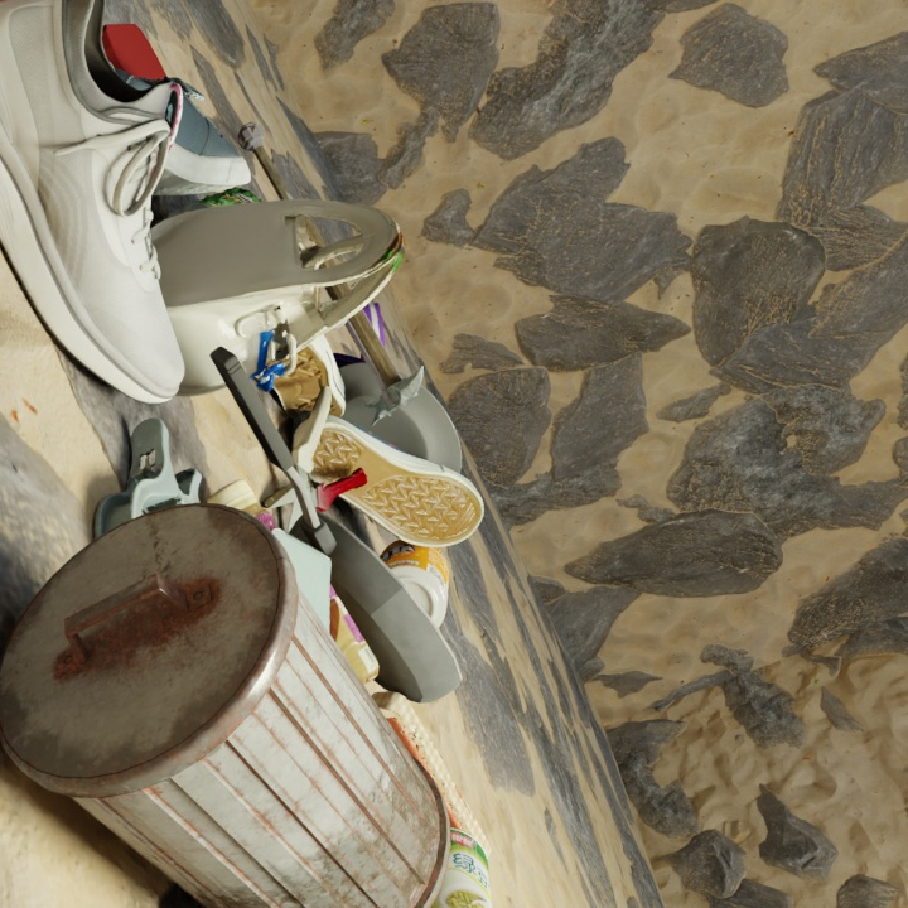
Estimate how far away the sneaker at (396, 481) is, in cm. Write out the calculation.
Opposite edges: (314, 448), (481, 523)
True size parallel to the image plane ≈ 18.8 cm
Size in the image = √((481 − 314)² + (523 − 448)²) = 183 px
Focal length ≈ 1160 px
Depth = focal length × true size ÷ size in the image = 1160 × 18.8 ÷ 183 = 119.2 cm
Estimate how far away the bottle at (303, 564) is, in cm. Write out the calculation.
Opposite edges: (222, 486), (378, 672)
True size parallel to the image plane ≈ 16.9 cm
Size in the image = √((378 − 222)² + (672 − 486)²) = 243 px
Depth = focal length × true size ÷ size in the image = 1160 × 16.9 ÷ 243 = 80.7 cm
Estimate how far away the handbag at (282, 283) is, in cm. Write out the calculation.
Opposite edges: (153, 244), (402, 244)
True size parallel to the image plane ≈ 18.1 cm
Size in the image = 402 − 153 = 249 px
Depth = focal length × true size ÷ size in the image = 1160 × 18.1 ÷ 249 = 84.3 cm
